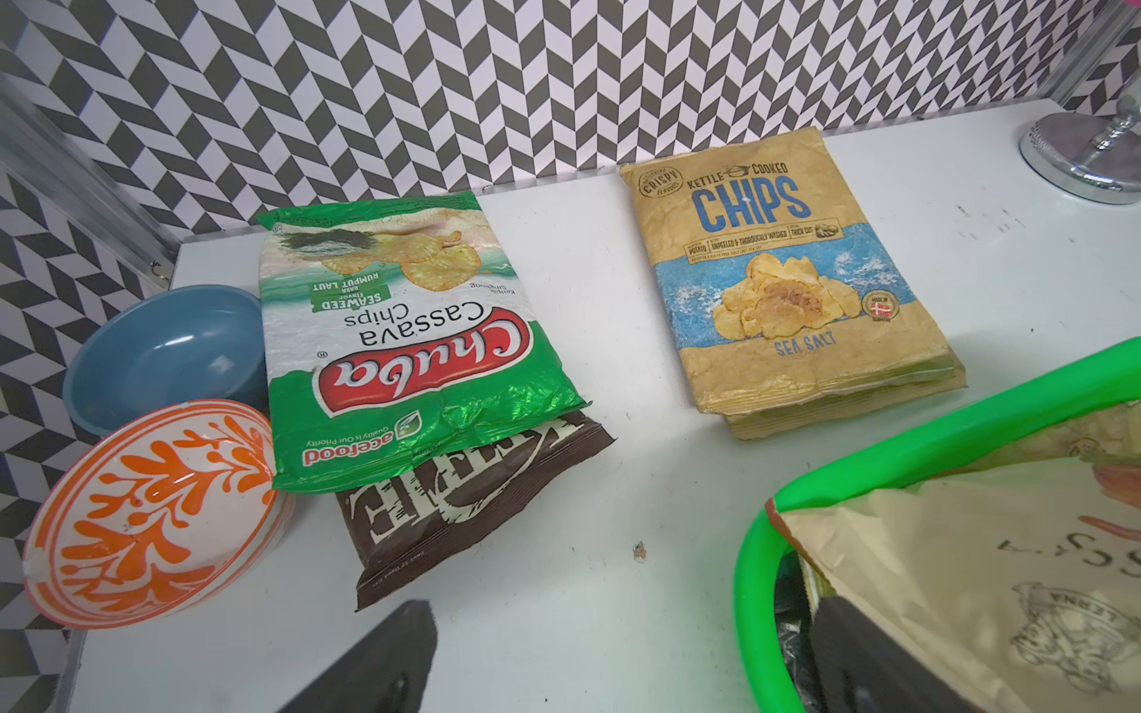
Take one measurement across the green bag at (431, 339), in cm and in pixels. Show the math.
Actual span ≈ 19.8 cm
Opposite edges: (266, 353), (541, 330)
Apparent span = √((541 - 266)² + (353 - 330)²) = 276 px
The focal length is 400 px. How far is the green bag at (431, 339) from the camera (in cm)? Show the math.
Depth = focal length · actual span / apparent span = 400 · 19.8 / 276 = 28.7 cm
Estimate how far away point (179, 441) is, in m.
0.264
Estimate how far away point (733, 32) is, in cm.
41.1
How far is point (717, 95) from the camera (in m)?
0.455
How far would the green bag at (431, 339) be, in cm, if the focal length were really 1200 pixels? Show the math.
Depth = focal length · actual span / apparent span = 1200 · 19.8 / 276 = 86.1 cm
